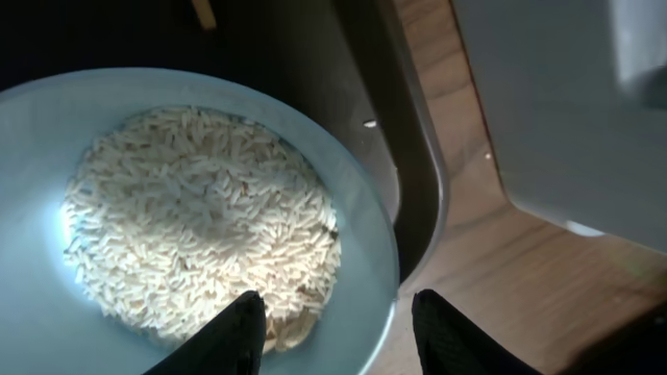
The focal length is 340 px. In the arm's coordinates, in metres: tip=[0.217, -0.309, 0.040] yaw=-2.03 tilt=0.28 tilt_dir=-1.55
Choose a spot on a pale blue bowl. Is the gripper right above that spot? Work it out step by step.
Pale blue bowl: pixel (359, 245)
Going straight down, the gripper lands at: (313, 257)
Gap right in the picture: about 0.013 m
Gap up in the picture: about 0.010 m
Picture right, in the arm's axes = (cos(yaw), sin(yaw)) = (cos(-2.03), sin(-2.03)) = (-0.443, -0.896)
Picture up, in the arm's axes = (-sin(yaw), cos(yaw)) = (0.896, -0.443)
Move = gap right * picture right + gap up * picture up = 0.013 * (-0.443, -0.896) + 0.010 * (0.896, -0.443) = (0.003, -0.016) m
New position = tip + move = (0.217, -0.309) + (0.003, -0.016) = (0.220, -0.325) m
Length of the move = sqrt(0.003^2 + (-0.016)^2) = 0.016 m
Lined up (within 0.02 m)? 0.016 < 0.02, so yes
